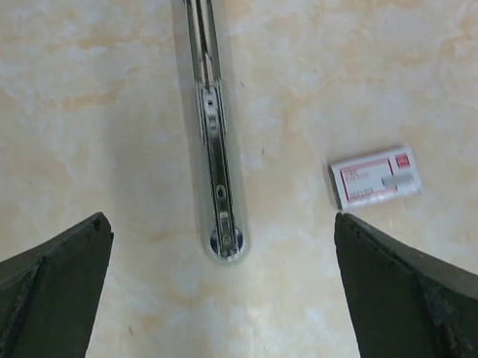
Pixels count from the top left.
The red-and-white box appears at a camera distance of 30.9 centimetres.
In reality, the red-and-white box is 3.9 centimetres wide.
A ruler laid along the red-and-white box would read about 6.9 centimetres.
